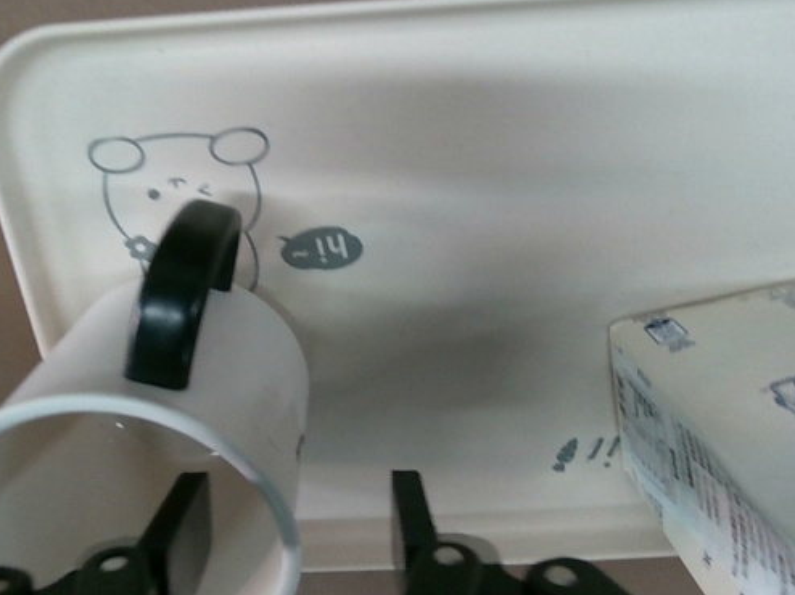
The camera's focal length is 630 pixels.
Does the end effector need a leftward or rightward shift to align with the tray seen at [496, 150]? right
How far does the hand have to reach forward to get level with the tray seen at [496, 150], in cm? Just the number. 5.0
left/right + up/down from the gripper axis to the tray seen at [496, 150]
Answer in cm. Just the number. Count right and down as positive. (6.2, -9.7)
